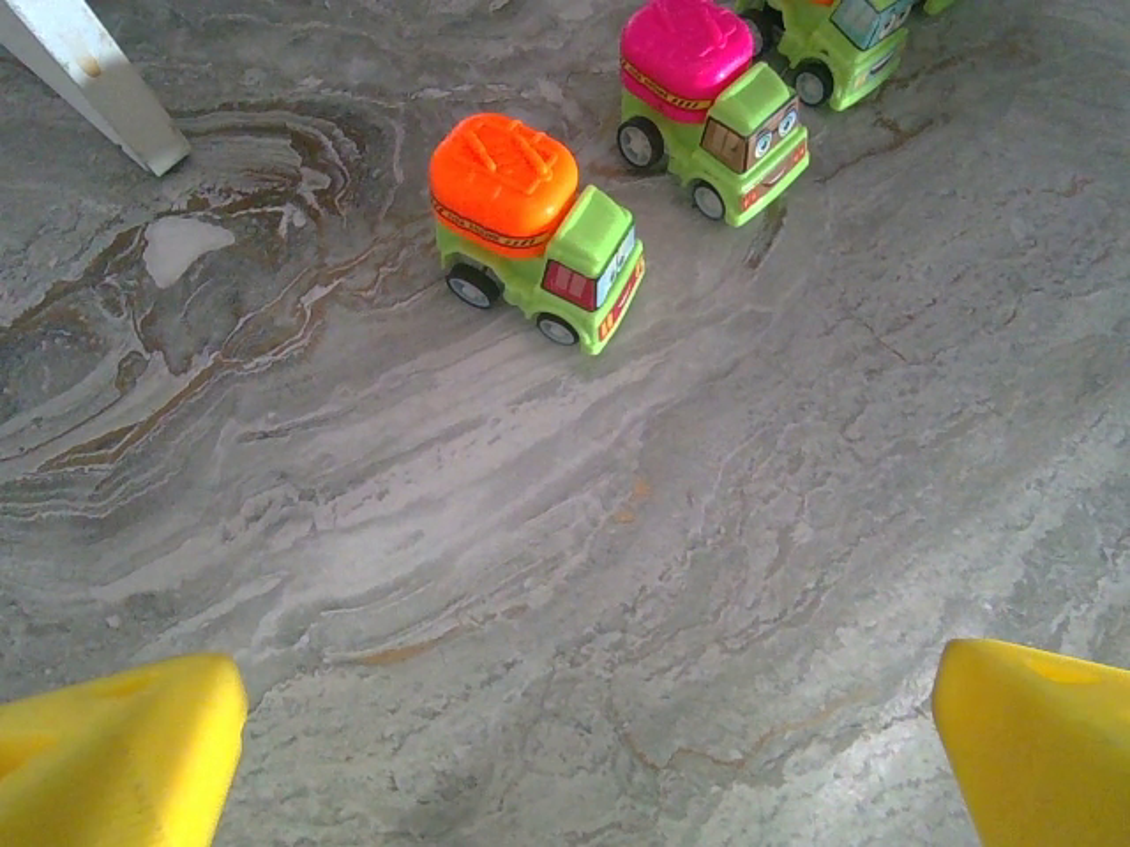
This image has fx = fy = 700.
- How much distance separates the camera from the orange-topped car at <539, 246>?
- Roughly 0.15 m.
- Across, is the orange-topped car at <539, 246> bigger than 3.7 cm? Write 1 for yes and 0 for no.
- 1
